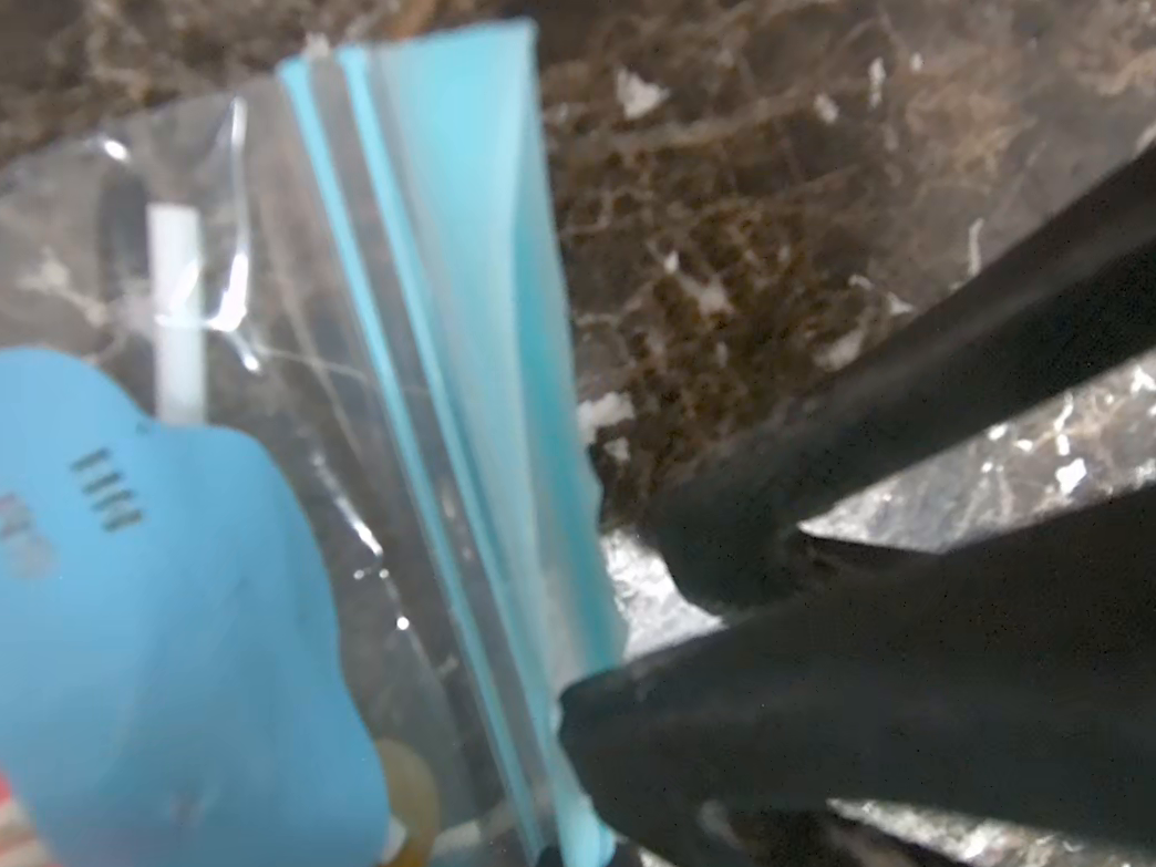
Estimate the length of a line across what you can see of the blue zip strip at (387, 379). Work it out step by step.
Actual size: about 8.5 cm
Edges: (289, 60), (535, 857)
Apparent size = sqrt((535 - 289)^2 + (857 - 60)^2) = 834 px
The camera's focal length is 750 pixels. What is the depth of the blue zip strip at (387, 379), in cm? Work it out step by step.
Depth = focal length * actual size / apparent size = 750 * 8.5 / 834 = 7.6 cm
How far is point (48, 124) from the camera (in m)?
0.07
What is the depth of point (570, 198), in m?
0.08
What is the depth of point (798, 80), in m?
0.09
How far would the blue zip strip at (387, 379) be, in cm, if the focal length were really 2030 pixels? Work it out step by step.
Depth = focal length * actual size / apparent size = 2030 * 8.5 / 834 = 20.7 cm
